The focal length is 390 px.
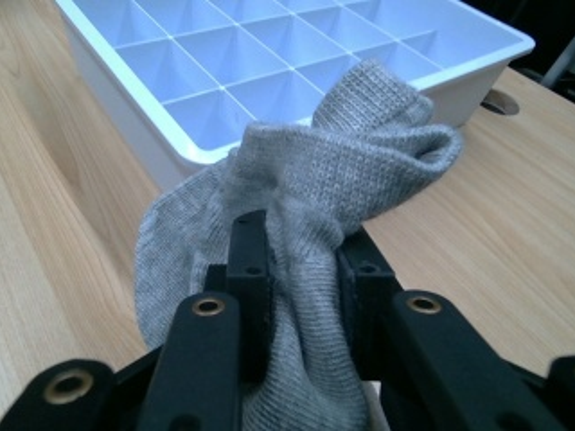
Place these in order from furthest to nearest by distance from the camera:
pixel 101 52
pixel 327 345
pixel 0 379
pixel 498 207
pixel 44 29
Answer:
pixel 44 29
pixel 498 207
pixel 101 52
pixel 0 379
pixel 327 345

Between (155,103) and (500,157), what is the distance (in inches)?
11.78

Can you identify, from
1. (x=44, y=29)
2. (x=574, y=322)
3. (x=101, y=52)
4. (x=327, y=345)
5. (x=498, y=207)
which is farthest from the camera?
(x=44, y=29)

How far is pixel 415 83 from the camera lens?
24.6cm

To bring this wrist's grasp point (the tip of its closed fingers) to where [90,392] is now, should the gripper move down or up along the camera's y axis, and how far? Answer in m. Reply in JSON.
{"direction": "down", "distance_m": 0.018}

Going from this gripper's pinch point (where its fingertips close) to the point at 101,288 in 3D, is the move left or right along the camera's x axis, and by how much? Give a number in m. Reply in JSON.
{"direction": "left", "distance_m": 0.104}

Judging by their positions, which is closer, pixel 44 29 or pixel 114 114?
pixel 114 114

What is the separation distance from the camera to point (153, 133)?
0.22m

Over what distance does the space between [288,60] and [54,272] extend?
10.72 inches

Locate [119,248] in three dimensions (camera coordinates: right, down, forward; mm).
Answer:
(-100, 20, 226)

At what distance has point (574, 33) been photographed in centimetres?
174.8

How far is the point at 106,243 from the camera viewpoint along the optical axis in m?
0.23

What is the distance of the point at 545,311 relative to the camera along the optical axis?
0.833ft

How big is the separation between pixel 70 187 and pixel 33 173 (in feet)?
0.10

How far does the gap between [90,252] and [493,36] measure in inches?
13.87

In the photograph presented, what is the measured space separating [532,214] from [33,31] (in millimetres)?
469

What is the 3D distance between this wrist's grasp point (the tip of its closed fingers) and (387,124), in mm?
43

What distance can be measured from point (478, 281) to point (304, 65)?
7.50 inches

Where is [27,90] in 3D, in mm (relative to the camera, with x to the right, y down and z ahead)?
(-211, -102, 302)

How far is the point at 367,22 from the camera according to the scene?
1.172 feet

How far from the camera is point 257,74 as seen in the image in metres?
0.32

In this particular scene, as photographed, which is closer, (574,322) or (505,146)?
(574,322)

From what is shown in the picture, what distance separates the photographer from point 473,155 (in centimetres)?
34.8

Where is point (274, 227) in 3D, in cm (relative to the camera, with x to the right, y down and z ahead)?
(-0.3, 0.3, 8.6)

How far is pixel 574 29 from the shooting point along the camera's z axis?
1.74 meters

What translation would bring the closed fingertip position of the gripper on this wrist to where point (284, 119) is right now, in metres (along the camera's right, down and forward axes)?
(-0.004, -0.078, 0.179)

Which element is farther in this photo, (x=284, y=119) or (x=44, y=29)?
(x=44, y=29)
